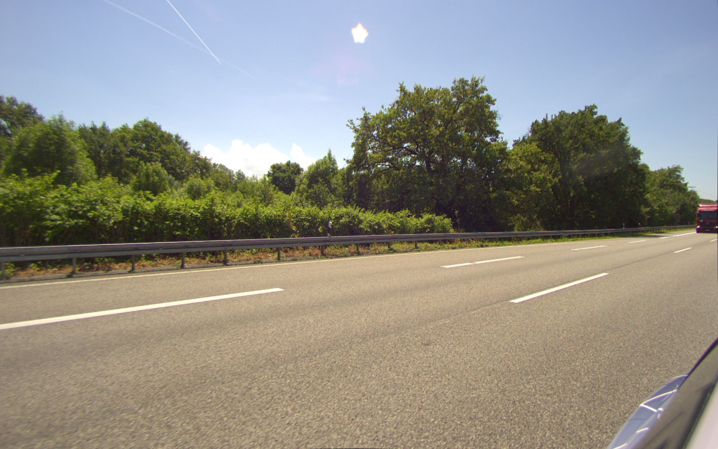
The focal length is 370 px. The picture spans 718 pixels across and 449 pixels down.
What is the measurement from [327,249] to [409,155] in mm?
30834

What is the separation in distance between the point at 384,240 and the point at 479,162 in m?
20.1

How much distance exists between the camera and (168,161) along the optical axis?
75744 millimetres

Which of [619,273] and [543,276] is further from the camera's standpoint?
[619,273]

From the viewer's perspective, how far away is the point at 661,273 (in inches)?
403

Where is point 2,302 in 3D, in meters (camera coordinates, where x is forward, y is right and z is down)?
(6.37, -6.04, 1.36)

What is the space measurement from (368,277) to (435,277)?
171 cm

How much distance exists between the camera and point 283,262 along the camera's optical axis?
12.3m

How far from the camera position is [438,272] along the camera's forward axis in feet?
33.7

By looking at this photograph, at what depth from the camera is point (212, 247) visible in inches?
457

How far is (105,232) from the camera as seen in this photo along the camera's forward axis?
11493mm

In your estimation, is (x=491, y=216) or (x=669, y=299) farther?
(x=491, y=216)

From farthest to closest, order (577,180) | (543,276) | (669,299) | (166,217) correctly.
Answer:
(577,180), (166,217), (543,276), (669,299)

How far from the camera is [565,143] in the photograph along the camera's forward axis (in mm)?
47330

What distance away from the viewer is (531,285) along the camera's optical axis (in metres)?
8.33

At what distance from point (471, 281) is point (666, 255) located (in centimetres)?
1223

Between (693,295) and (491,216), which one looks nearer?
(693,295)

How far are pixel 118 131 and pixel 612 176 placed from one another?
271 feet

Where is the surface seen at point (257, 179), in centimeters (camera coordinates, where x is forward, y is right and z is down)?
(4506, -1168, -480)

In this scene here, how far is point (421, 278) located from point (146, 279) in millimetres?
6671

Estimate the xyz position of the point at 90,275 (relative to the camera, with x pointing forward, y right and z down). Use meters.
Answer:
(9.31, -6.61, 1.33)

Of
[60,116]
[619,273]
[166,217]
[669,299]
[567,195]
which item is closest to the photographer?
[669,299]

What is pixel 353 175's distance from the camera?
38833 mm
